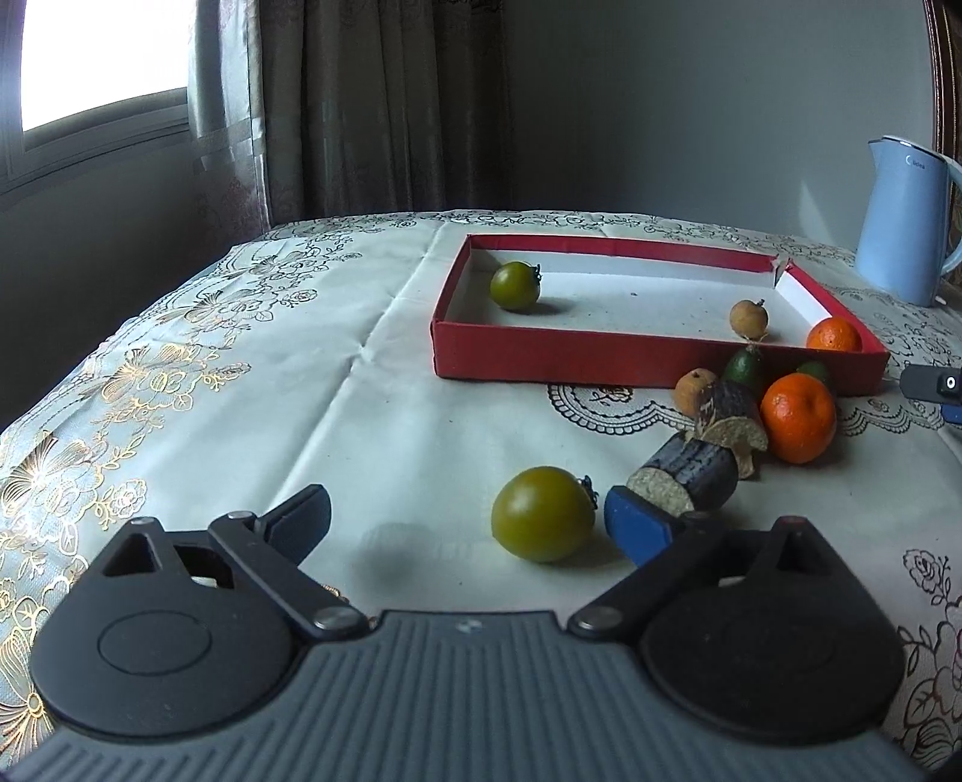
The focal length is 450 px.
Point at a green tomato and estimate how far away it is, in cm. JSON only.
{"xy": [543, 514], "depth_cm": 13.5}
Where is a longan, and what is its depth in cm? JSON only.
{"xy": [750, 319], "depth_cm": 27.2}
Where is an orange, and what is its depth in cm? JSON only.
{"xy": [835, 335], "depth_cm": 21.4}
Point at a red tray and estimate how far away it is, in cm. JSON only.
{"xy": [601, 360], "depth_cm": 22.7}
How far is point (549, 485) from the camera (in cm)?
14.1
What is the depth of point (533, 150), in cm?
118.3
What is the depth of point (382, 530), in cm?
16.1
